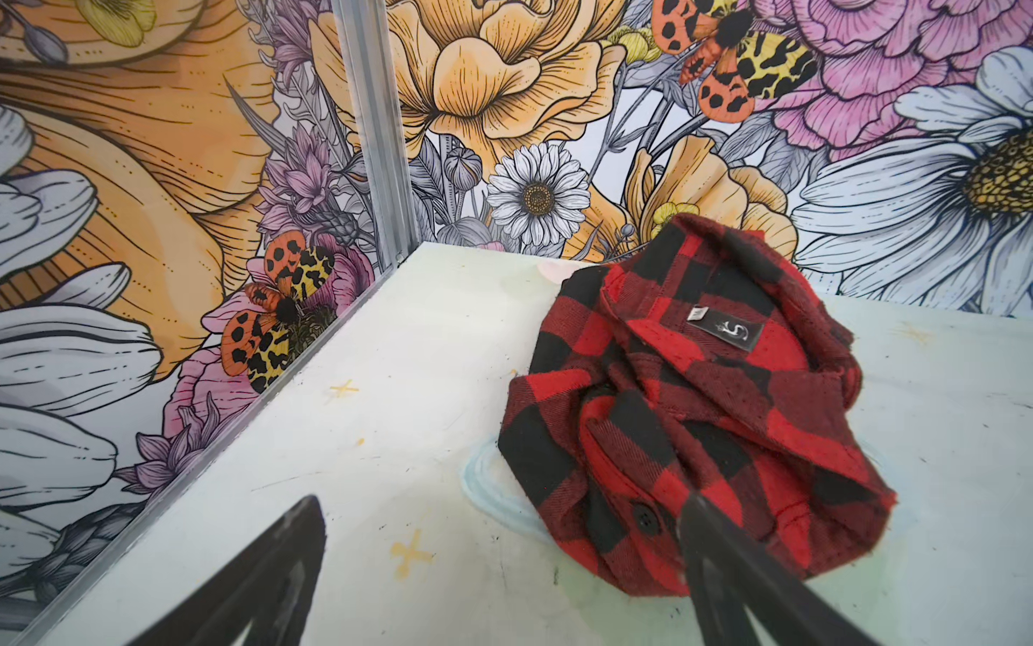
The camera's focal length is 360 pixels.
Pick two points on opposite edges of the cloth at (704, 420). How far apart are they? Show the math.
Actual size ~ 19.1 cm
Opposite edges: (539, 512), (852, 339)
Apparent size = sqrt((852 - 539)**2 + (512 - 339)**2) = 358 px
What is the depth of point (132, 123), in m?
0.22
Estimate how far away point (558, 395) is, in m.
0.20
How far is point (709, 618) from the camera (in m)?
0.09
